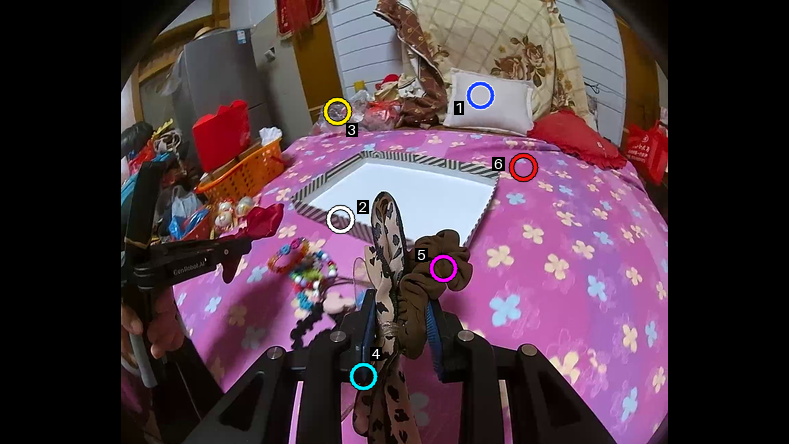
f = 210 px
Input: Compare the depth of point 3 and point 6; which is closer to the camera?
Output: point 6
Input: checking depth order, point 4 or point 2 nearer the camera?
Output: point 4
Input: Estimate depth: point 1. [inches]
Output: 28.7
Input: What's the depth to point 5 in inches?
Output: 5.2
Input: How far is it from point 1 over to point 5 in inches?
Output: 38.3
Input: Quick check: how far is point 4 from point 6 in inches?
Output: 20.4
